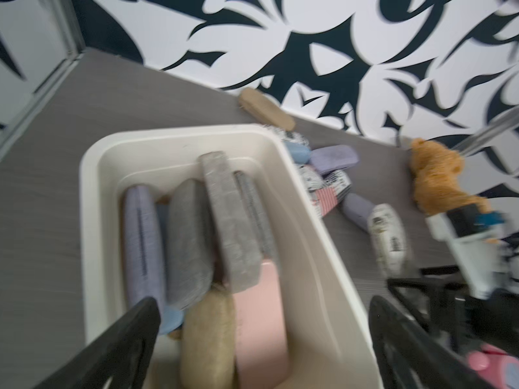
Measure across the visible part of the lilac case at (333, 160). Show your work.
Actual span: about 5.7 cm
Opposite edges: (329, 146), (336, 169)
Span in the image = sqrt((336 - 329)^2 + (169 - 146)^2) = 24 px
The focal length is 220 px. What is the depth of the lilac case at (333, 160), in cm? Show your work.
Depth = focal length * actual span / span in the image = 220 * 5.7 / 24 = 52.2 cm
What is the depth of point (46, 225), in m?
0.316
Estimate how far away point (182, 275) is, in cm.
22.3
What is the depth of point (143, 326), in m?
0.086
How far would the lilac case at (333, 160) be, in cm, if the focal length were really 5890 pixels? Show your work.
Depth = focal length * actual span / span in the image = 5890 * 5.7 / 24 = 1398.9 cm
